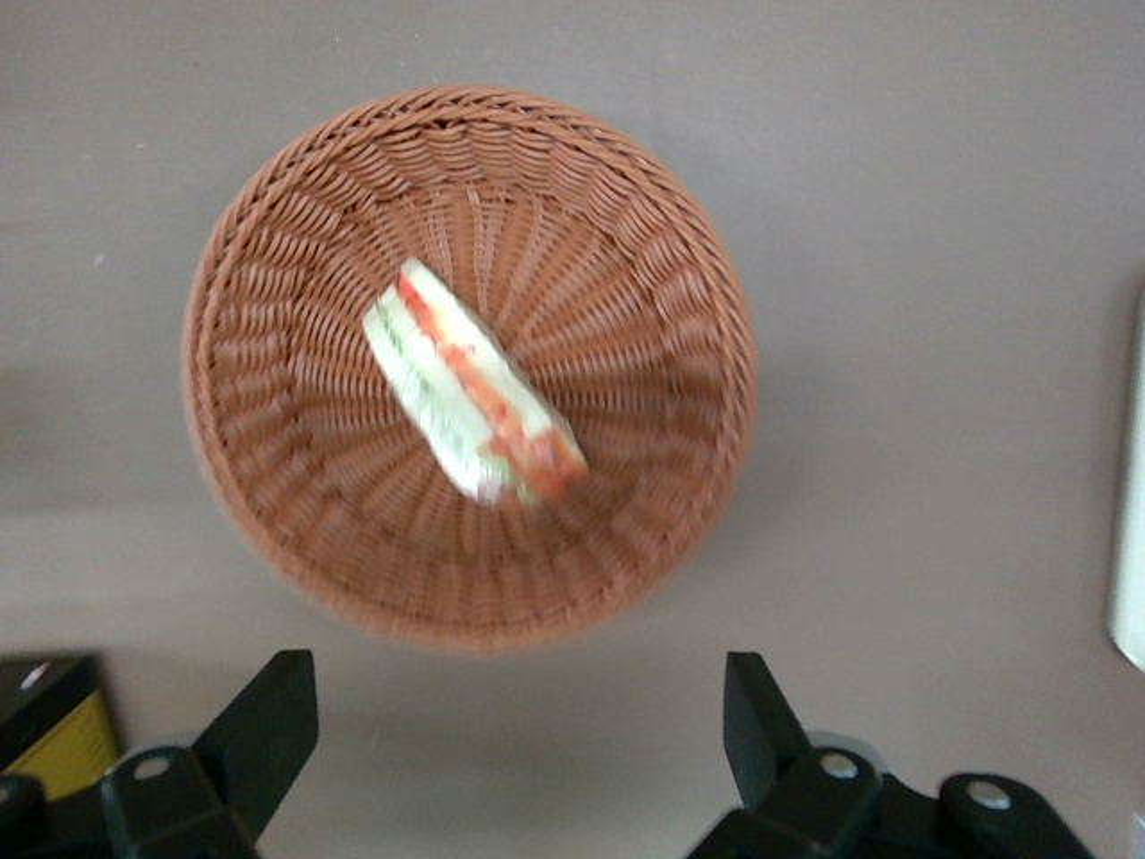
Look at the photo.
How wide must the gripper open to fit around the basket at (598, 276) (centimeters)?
29.0
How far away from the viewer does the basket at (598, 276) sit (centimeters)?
38.8
